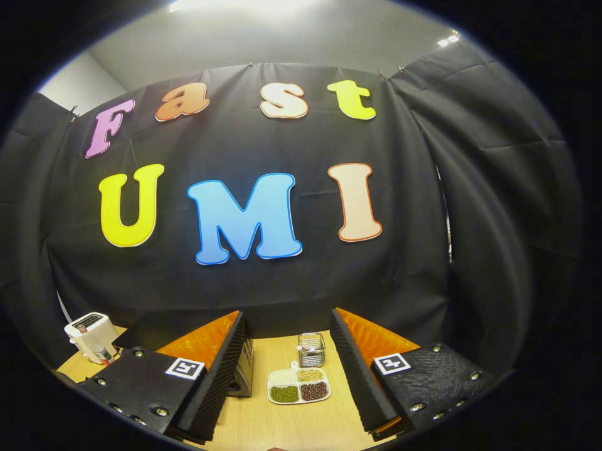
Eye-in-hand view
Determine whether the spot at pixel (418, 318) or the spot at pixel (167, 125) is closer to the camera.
spot at pixel (167, 125)
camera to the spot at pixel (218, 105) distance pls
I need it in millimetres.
584
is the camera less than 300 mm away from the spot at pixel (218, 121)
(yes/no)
no
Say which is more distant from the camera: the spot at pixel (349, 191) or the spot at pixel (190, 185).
spot at pixel (349, 191)
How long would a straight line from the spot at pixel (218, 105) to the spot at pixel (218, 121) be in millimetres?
96
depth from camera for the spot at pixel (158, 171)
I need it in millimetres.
530
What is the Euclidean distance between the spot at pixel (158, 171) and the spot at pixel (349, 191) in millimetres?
657
